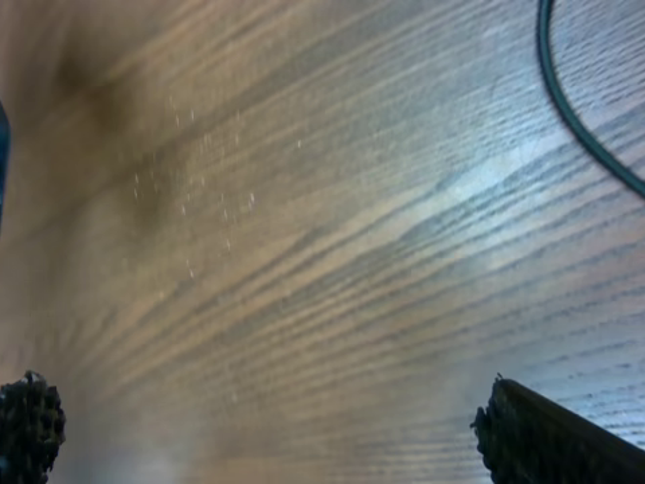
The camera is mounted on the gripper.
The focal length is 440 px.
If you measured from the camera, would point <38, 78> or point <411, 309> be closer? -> point <411, 309>
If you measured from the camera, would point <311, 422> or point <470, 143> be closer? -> point <470, 143>
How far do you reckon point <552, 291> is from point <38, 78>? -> 0.388 metres
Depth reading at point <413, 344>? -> 0.224 metres
